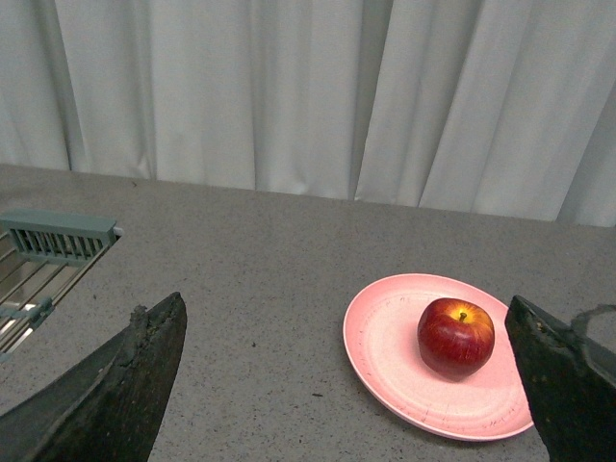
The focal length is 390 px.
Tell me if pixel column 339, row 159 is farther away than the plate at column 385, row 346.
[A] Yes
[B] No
A
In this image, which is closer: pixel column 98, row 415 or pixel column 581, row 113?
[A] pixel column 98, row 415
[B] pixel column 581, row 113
A
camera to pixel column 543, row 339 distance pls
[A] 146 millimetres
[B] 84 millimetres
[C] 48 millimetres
B
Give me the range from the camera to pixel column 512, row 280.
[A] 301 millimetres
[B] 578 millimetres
B
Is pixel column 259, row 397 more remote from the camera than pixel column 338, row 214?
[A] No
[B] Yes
A
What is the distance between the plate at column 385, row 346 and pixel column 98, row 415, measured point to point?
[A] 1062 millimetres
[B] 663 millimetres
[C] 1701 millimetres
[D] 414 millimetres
D
